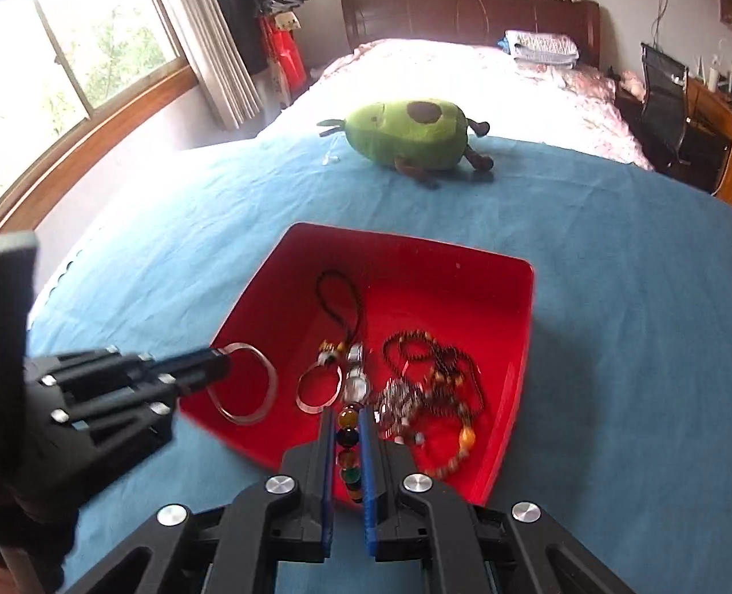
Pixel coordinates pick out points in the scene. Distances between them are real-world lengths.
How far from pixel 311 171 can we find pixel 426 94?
123.6 cm

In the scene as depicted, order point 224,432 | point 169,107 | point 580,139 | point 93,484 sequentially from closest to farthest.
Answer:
1. point 93,484
2. point 224,432
3. point 580,139
4. point 169,107

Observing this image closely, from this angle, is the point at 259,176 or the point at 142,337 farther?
the point at 259,176

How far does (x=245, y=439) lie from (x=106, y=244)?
572 millimetres

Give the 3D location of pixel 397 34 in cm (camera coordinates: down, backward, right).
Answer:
(-191.9, -202.7, 25.7)

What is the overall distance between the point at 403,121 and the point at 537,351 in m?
0.35

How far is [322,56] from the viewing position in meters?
2.25

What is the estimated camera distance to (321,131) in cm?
51.5

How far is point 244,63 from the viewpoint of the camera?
1.74 metres

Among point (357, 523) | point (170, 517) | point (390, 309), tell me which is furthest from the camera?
point (390, 309)

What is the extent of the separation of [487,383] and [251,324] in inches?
9.11

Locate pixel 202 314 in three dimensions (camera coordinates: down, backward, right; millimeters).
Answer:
(19, -401, -202)

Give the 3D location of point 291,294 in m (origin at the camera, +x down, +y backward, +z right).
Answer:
(-0.003, -0.386, -0.083)

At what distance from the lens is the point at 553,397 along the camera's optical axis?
0.894 feet

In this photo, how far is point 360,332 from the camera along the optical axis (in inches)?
13.80

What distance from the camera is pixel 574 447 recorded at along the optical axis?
0.791 ft

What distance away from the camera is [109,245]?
0.57m

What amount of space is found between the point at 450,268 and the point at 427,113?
26.1cm

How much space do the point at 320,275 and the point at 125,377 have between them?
264 mm

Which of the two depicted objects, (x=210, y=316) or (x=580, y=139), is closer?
(x=210, y=316)

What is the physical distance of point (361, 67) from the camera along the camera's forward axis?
185.2 centimetres

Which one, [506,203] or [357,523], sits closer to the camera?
[357,523]

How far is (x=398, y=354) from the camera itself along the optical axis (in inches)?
12.94
